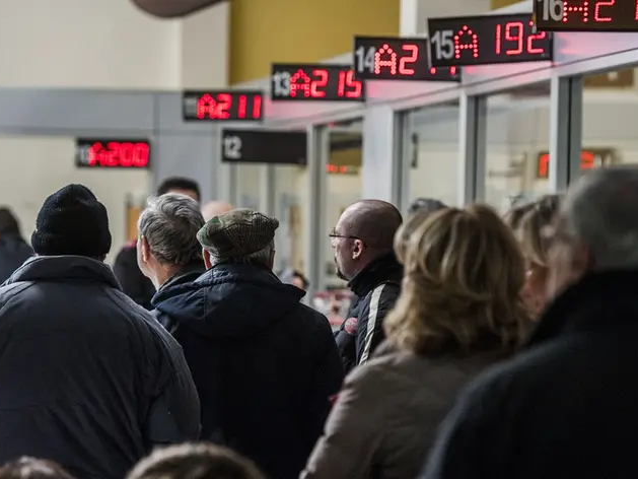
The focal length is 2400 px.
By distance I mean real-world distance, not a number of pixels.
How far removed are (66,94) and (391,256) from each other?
16058 mm

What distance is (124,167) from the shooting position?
2246 centimetres

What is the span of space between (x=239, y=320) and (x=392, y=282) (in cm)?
73

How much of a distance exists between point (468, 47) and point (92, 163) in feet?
34.9

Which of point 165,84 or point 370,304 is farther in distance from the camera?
point 165,84

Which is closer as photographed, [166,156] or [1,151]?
[166,156]

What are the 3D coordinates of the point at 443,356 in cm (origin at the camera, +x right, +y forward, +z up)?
(23, 435, -21)

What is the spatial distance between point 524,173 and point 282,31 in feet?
21.6

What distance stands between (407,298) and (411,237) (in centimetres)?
13

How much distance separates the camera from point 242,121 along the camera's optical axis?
2005cm

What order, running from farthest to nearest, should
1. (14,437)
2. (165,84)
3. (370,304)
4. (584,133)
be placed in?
1. (165,84)
2. (584,133)
3. (370,304)
4. (14,437)

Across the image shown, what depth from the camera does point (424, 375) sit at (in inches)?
171

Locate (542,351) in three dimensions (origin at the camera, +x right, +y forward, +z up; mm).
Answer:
(321, 3457, -161)

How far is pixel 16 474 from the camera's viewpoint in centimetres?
381

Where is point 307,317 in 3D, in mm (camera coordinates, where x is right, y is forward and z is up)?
(-31, 6700, -217)

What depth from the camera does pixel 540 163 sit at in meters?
15.2

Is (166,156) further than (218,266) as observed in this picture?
Yes

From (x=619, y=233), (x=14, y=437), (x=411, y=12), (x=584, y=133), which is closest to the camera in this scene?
(x=619, y=233)

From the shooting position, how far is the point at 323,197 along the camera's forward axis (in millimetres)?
20390

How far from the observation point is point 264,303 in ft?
21.7

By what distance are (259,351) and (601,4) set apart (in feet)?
12.0

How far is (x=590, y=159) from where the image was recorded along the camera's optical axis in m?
17.7

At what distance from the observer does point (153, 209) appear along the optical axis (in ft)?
24.8
